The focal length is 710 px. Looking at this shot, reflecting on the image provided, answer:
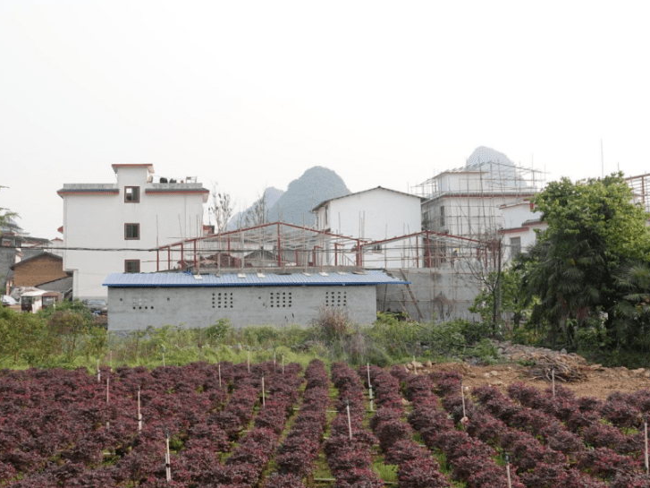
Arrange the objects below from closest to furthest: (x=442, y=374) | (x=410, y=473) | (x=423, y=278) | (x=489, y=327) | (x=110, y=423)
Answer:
(x=410, y=473), (x=110, y=423), (x=442, y=374), (x=489, y=327), (x=423, y=278)

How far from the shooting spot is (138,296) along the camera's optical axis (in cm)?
2397

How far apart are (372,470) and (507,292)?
17167mm

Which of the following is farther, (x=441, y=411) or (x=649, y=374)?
(x=649, y=374)

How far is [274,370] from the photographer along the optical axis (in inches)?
666

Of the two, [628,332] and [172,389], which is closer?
[172,389]

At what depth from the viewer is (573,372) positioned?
1775 cm

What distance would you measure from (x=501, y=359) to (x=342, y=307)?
6.71 metres

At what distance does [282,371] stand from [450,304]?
1361 centimetres

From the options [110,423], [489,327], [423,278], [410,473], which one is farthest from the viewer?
[423,278]

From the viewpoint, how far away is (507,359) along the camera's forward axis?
1991cm

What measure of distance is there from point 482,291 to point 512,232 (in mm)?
15360

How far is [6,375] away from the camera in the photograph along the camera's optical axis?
1588cm

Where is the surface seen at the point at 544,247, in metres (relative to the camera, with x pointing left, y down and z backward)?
(-6.64, 0.09, -22.03)

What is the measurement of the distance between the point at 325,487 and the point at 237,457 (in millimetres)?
1155

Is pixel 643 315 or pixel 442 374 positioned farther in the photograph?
pixel 643 315

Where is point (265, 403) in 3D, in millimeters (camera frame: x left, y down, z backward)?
(1083, 2847, -12755)

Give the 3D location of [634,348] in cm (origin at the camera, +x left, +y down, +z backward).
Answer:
(-841, 284, -2014)

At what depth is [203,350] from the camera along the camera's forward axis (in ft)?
65.9

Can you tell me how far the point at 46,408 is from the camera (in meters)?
12.2

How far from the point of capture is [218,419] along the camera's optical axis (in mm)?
11264

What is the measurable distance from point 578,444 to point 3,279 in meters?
45.1

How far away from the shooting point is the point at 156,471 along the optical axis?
8257 mm
